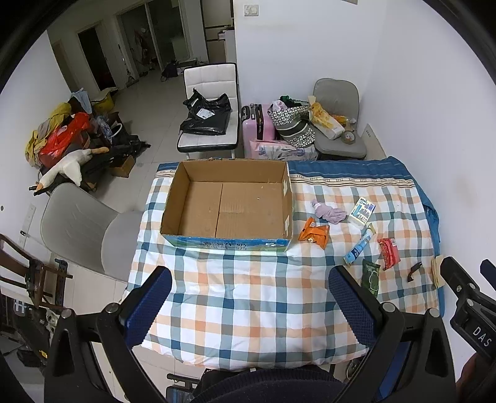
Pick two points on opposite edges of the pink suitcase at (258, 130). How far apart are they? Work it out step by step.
Real size ≈ 22.8 cm
Edges: (242, 132), (275, 129)
Size in the image = √((275 − 242)² + (132 − 129)²) = 33 px
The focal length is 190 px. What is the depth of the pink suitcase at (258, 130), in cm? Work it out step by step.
Depth = focal length × real size ÷ size in the image = 190 × 22.8 ÷ 33 = 131.3 cm
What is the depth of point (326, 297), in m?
0.461
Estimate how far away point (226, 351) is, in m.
0.396
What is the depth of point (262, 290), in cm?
47.5
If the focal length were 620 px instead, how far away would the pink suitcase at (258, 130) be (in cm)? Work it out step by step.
Depth = focal length × real size ÷ size in the image = 620 × 22.8 ÷ 33 = 428.4 cm
